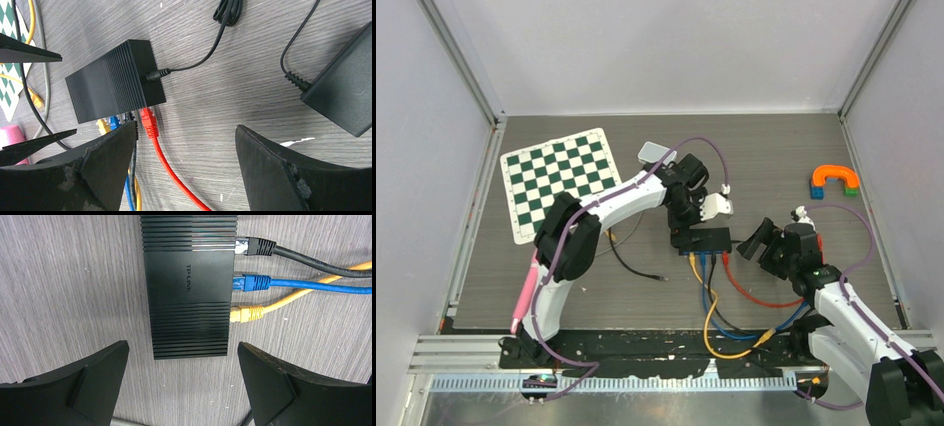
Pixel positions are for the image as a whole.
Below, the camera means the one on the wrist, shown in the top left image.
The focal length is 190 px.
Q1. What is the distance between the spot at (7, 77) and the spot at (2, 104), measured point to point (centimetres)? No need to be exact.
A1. about 16 cm

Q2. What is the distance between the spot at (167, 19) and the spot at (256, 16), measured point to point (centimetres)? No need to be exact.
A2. about 8 cm

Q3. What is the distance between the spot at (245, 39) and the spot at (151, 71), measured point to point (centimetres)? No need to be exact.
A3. about 9 cm

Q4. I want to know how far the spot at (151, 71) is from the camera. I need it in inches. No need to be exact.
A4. about 7 in

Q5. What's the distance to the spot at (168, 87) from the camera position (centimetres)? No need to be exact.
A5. about 19 cm

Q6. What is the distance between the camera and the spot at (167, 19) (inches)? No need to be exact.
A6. about 7 in

